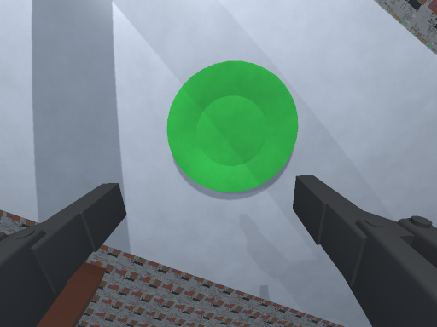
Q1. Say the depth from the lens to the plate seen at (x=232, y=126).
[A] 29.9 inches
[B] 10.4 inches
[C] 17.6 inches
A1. B

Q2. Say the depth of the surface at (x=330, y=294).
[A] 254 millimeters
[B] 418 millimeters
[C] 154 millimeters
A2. B

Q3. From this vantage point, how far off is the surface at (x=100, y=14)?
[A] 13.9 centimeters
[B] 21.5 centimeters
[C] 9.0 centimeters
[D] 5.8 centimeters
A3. B

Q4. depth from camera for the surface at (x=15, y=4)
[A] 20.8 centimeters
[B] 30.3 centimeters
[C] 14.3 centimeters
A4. A

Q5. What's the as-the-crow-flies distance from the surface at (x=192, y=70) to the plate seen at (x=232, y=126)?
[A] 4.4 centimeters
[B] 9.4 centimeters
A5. B

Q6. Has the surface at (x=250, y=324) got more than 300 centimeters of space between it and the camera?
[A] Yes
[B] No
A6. B

